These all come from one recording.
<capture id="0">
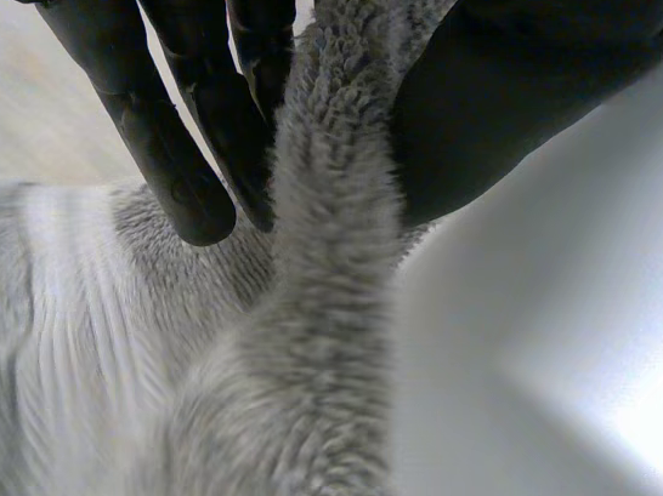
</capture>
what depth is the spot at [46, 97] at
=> approximately 20.7 in
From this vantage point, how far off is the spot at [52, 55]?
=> approximately 20.4 in
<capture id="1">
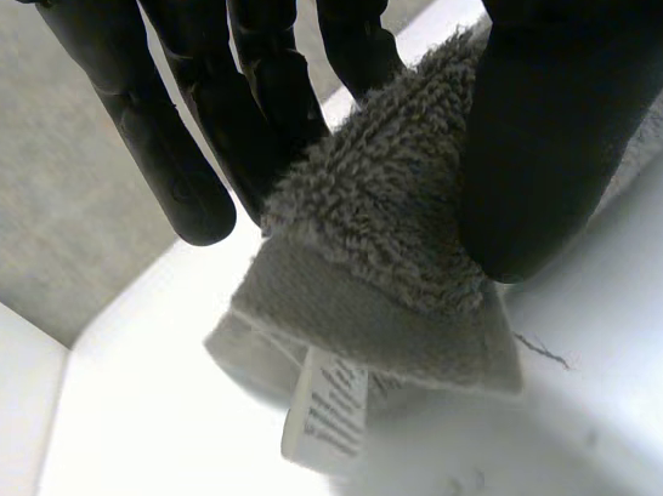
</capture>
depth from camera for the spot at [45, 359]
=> approximately 22.7 in
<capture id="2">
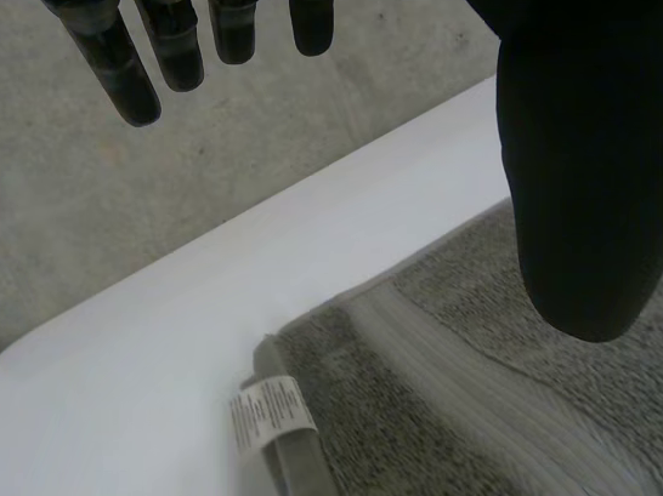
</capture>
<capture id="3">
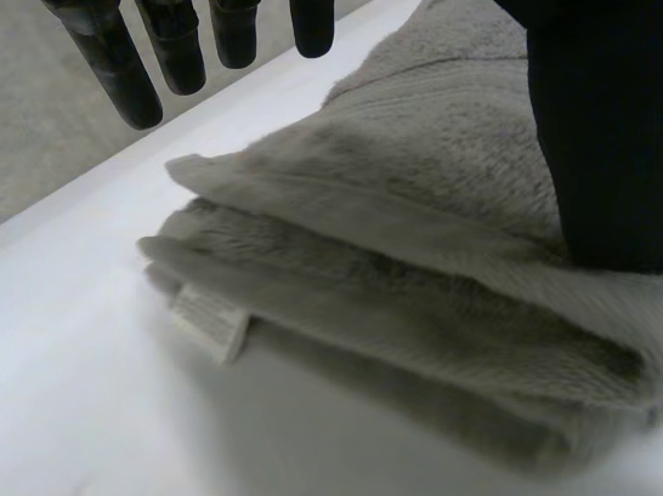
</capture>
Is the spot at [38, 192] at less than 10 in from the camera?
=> nope
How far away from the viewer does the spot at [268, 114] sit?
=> approximately 21.6 in
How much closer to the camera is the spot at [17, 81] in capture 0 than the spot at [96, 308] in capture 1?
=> 5.5 in
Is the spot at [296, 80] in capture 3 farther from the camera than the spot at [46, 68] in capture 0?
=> yep
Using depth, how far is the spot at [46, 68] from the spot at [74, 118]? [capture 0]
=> approximately 2.3 in
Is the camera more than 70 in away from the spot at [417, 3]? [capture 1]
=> nope
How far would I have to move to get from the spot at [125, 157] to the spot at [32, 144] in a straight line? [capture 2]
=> approximately 4.1 in
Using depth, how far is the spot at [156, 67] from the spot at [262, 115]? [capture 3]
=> approximately 6.7 in
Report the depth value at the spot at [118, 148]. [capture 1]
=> approximately 24.2 in
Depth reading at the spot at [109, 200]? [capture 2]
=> approximately 23.7 in
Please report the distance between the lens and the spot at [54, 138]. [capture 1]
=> approximately 23.0 in
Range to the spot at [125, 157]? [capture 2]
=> approximately 23.4 in
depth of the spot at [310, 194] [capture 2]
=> approximately 24.4 in
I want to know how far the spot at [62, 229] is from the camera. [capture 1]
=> approximately 24.3 in
